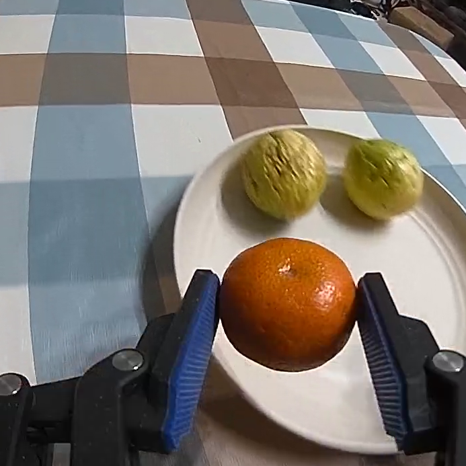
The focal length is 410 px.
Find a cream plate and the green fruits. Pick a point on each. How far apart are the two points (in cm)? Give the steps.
Cream plate: at (440, 285), depth ≈ 24.5 cm
Green fruits: at (283, 174), depth ≈ 21.0 cm
Difference in the image plane ≈ 12.2 cm
Depth difference = 24.5 - 21.0 = 3.5 cm
Total distance = sqrt(difference in the image plane^2 + depth difference^2) = sqrt(12.2^2 + 3.5^2) = 12.7 cm
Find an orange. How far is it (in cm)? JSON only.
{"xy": [286, 303], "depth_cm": 10.7}
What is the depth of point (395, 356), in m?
0.082
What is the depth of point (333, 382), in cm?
18.1
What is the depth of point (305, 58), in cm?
38.8
